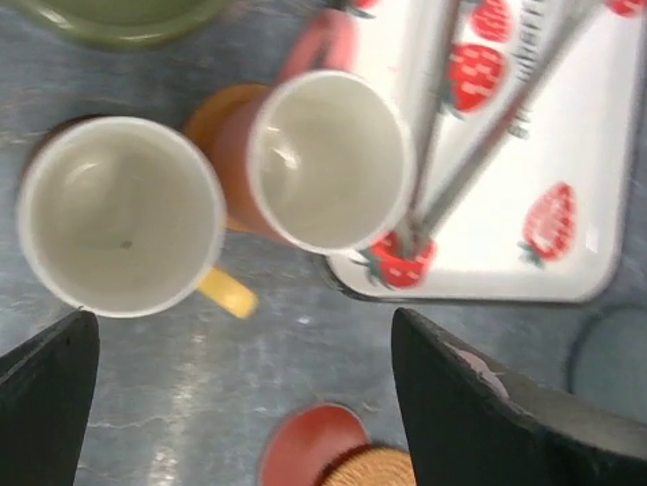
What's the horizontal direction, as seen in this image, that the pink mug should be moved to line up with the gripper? left
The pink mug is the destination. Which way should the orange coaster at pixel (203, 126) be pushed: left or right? right
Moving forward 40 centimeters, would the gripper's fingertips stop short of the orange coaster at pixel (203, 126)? No.
